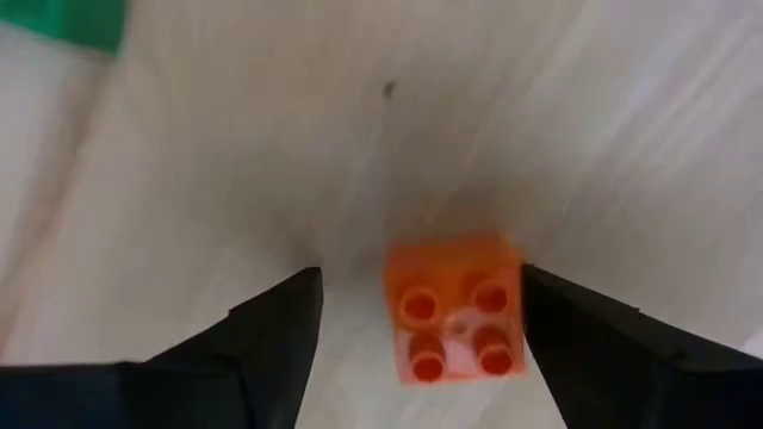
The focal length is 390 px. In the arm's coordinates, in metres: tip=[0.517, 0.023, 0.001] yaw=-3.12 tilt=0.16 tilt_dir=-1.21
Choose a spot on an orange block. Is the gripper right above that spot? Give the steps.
Orange block: pixel (451, 278)
Where the gripper would land: (419, 280)
Gap right in the image ≈ 0.006 m
Gap up in the image ≈ 0.009 m
Image right, in the arm's axes = (cos(yaw), sin(yaw)) = (cos(-3.12), sin(-3.12)) = (-1.000, -0.022)
Image up, in the arm's axes = (-sin(yaw), cos(yaw)) = (0.022, -1.000)
Move = gap right × image right + gap up × image up = 0.006 × (-1.000, -0.022) + 0.009 × (0.022, -1.000) = (-0.006, -0.009) m
Target = tip + move = (0.517, 0.023) + (-0.006, -0.009) = (0.511, 0.014) m
Distance to move = √((-0.006)² + (-0.009)²) = 0.011 m
Lined up (within 0.02 m)? 0.011 < 0.02, so yes
